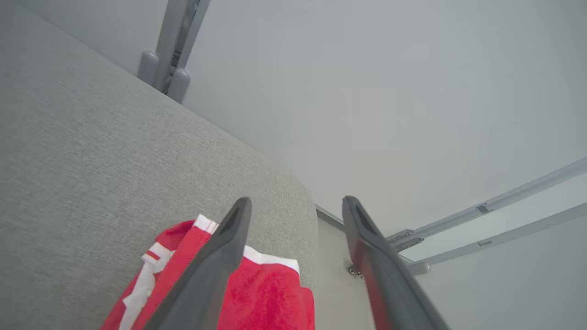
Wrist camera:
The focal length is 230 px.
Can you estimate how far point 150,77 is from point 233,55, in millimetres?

242mm

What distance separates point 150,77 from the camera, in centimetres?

59.4cm

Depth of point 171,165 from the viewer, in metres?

0.271m

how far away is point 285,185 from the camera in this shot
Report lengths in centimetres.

39.1cm

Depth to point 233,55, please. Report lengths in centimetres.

54.6cm

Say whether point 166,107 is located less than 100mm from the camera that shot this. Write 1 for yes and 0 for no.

0

